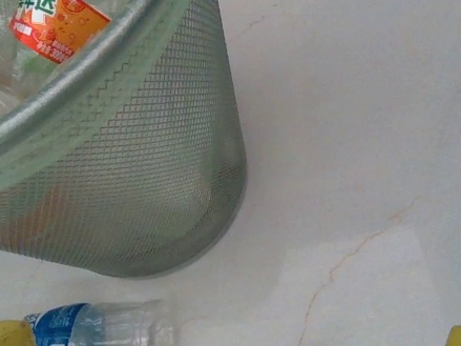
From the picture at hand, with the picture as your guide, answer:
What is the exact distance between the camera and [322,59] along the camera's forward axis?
0.452m

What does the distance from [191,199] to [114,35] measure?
0.504 ft

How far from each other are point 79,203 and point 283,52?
1.109ft

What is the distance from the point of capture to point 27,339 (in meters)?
0.091

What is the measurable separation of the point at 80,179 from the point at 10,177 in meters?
0.036

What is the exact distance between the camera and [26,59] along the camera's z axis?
0.254m

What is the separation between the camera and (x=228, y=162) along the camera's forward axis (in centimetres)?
32.7

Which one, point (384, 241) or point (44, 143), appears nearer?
point (44, 143)

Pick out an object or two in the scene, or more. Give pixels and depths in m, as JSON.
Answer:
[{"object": "orange-labelled bottle", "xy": [56, 12], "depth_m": 0.250}]

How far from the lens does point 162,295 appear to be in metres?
0.378

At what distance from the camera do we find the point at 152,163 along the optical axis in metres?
0.206

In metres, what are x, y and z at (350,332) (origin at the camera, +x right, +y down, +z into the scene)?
(0.100, 0.133, 0.336)

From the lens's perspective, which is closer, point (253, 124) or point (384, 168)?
point (384, 168)

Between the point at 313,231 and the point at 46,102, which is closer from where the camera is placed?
the point at 46,102

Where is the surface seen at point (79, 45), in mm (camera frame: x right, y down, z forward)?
(-94, -79, 261)

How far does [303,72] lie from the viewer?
0.450 metres

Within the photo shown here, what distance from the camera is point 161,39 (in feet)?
0.503

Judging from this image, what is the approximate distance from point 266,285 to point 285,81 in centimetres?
21.7
